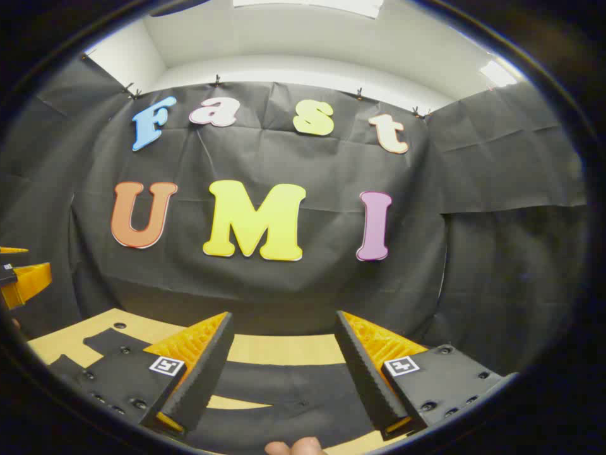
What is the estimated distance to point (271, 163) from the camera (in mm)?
752

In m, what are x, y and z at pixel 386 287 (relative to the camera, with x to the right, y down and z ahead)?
(0.379, 0.297, 0.817)

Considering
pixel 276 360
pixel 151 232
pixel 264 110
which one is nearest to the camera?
pixel 276 360

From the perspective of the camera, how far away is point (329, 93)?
854 millimetres

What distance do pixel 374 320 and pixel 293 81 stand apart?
1410 millimetres

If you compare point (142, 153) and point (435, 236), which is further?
point (435, 236)

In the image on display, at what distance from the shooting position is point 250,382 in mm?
361

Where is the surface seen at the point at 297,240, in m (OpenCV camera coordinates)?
(-0.021, 0.053, 0.732)

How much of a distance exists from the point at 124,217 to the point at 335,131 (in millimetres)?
997

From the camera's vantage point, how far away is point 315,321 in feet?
2.416

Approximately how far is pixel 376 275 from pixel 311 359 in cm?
46.8

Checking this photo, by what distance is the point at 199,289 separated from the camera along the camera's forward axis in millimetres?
639

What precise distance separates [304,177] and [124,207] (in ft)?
2.428

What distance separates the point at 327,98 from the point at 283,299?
3.555 feet

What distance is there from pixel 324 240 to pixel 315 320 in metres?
0.366

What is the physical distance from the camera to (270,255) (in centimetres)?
70.4

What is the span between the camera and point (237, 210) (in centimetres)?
69.6

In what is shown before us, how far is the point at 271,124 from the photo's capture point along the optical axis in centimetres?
77.9

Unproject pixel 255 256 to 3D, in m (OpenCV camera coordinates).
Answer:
(-0.166, 0.118, 0.697)

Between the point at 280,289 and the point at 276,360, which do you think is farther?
the point at 280,289

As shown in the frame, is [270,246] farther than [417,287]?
No

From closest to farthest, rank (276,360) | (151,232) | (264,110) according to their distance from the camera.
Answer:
(276,360) < (151,232) < (264,110)

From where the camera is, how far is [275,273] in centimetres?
70.4
